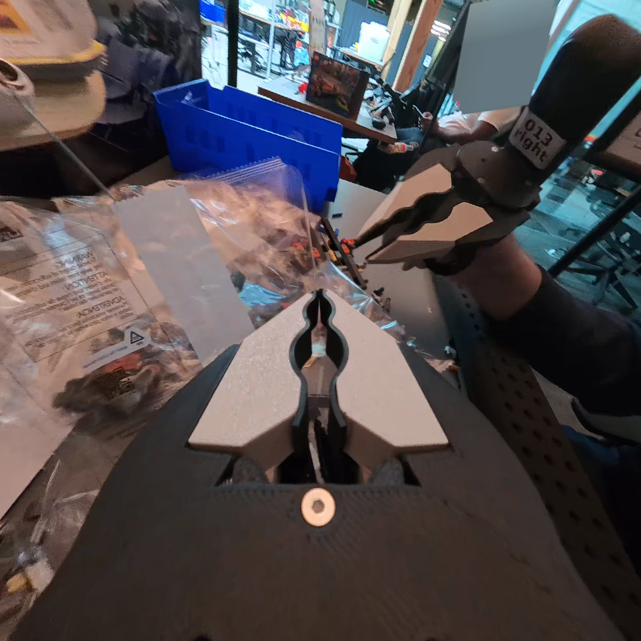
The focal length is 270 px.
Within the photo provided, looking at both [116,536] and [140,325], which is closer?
[116,536]

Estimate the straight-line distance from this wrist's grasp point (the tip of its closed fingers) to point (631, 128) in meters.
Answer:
0.748

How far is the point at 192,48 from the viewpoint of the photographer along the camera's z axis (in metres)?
0.471

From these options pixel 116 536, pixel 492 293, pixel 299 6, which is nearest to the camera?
pixel 116 536

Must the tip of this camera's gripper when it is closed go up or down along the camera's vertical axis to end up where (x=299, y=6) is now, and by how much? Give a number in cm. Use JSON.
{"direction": "up", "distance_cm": 531.9}

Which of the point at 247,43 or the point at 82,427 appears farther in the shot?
the point at 247,43

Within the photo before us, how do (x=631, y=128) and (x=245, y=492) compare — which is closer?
(x=245, y=492)

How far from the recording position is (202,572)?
4.2 centimetres

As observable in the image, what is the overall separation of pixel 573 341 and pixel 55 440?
20.32 inches

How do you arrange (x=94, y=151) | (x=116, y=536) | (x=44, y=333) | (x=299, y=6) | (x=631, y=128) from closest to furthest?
(x=116, y=536) < (x=44, y=333) < (x=94, y=151) < (x=631, y=128) < (x=299, y=6)

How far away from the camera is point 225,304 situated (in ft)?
0.482

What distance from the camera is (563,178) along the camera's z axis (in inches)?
142.95

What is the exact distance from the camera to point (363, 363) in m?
0.087

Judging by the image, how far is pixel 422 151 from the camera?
160.0cm

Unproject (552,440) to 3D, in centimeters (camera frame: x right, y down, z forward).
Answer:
(22.4, 11.6, 26.0)

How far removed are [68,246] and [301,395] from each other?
0.624ft

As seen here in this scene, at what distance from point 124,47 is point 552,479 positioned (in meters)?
0.671

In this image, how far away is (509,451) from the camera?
0.062m

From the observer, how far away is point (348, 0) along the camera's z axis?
4.838m

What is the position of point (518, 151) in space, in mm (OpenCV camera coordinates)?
(162, -138, 220)

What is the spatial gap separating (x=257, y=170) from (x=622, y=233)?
3266mm

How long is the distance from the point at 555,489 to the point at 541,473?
0.013 metres

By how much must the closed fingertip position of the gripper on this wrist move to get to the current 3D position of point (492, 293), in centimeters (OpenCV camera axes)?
(20.7, -1.7, 17.3)

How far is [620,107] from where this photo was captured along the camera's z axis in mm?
1718

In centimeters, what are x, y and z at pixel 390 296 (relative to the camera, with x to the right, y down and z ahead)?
(10.0, -3.4, 38.2)

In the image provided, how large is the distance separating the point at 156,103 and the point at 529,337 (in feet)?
2.011

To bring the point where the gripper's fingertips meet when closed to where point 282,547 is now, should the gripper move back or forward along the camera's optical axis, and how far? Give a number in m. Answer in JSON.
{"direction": "back", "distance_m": 0.107}
